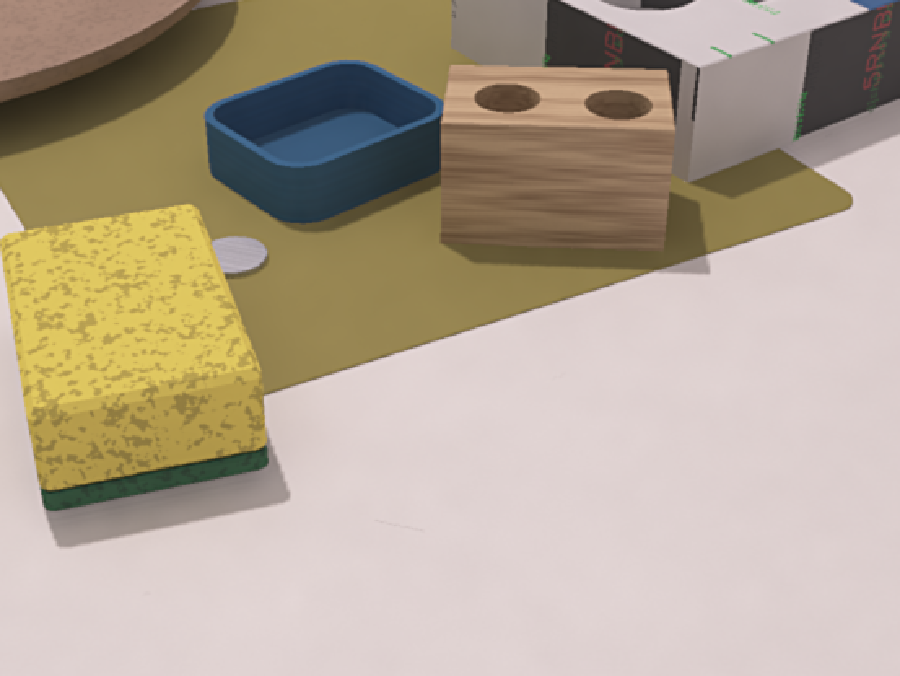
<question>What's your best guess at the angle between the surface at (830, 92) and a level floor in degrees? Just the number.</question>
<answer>90</answer>
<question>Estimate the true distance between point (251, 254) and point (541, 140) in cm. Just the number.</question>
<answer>9.6</answer>
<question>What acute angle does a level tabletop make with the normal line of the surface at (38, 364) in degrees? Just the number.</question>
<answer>90</answer>
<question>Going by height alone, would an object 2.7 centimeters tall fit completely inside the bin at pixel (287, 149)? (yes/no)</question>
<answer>no</answer>
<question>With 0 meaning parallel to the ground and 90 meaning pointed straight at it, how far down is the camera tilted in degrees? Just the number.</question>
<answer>35</answer>
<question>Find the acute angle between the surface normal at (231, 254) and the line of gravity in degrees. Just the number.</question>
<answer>0</answer>
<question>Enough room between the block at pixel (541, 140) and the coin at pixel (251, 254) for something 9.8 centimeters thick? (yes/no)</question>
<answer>no</answer>
